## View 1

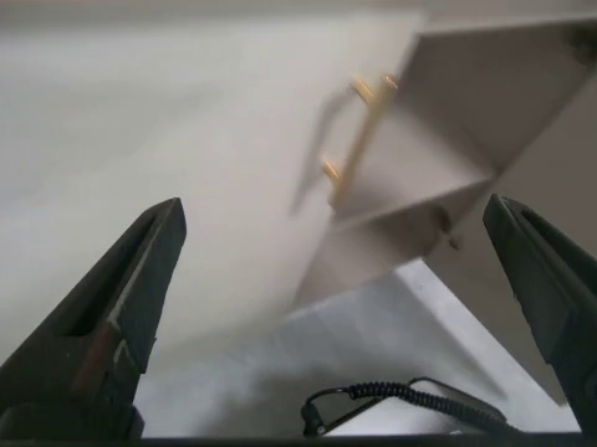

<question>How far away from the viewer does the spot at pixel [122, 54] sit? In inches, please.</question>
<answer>6.8</answer>
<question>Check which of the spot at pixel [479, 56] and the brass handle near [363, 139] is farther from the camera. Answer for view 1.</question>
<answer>spot at pixel [479, 56]</answer>
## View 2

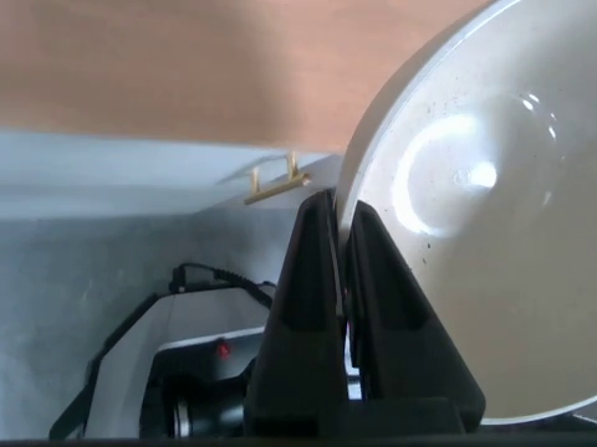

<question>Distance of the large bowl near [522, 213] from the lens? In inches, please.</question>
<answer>6.3</answer>
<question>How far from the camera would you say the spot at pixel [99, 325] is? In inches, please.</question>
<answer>35.2</answer>
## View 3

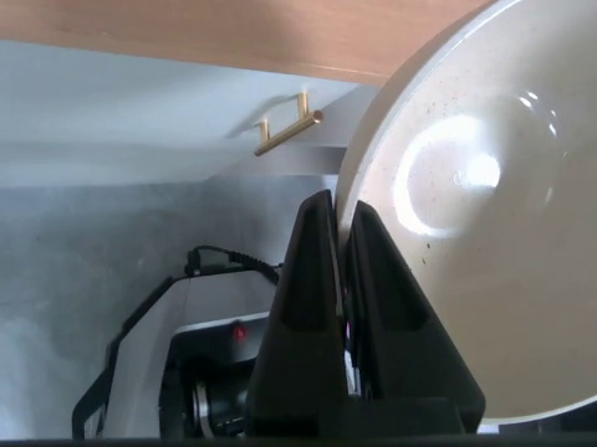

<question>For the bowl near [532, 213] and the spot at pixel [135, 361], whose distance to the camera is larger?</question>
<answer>spot at pixel [135, 361]</answer>
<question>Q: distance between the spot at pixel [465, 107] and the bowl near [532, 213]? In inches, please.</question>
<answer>2.2</answer>
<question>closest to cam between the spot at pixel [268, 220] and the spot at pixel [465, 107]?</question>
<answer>spot at pixel [465, 107]</answer>
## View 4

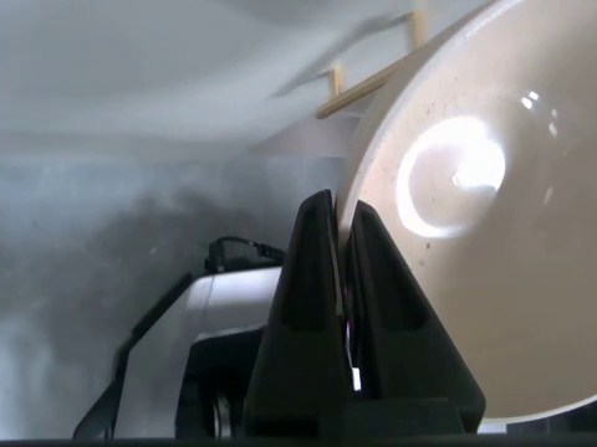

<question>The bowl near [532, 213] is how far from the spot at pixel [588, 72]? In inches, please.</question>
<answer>2.1</answer>
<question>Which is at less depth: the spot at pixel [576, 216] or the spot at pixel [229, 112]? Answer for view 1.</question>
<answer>spot at pixel [229, 112]</answer>
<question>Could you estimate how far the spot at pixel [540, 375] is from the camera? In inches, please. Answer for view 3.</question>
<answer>5.8</answer>
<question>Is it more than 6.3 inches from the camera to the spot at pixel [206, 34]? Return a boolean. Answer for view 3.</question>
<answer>True</answer>
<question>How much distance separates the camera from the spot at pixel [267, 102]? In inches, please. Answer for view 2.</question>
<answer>9.7</answer>
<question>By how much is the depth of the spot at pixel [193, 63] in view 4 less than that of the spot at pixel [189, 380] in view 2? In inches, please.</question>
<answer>22.4</answer>
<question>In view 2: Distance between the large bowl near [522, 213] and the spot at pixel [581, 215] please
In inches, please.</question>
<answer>0.8</answer>
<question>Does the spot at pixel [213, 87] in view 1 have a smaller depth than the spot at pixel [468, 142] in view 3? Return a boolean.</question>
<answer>False</answer>
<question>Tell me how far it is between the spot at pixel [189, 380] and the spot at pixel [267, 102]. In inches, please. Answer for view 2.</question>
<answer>29.0</answer>
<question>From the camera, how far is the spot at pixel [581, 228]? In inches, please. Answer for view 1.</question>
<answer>23.4</answer>
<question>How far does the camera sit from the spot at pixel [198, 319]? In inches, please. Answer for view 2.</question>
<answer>33.6</answer>
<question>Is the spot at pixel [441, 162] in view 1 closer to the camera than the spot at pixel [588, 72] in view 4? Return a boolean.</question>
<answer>False</answer>
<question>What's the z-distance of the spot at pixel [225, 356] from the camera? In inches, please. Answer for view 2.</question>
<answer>33.7</answer>
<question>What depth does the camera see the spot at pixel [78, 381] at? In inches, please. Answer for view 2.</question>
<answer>35.0</answer>
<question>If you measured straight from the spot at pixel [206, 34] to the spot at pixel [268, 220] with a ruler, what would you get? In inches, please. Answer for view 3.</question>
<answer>33.0</answer>
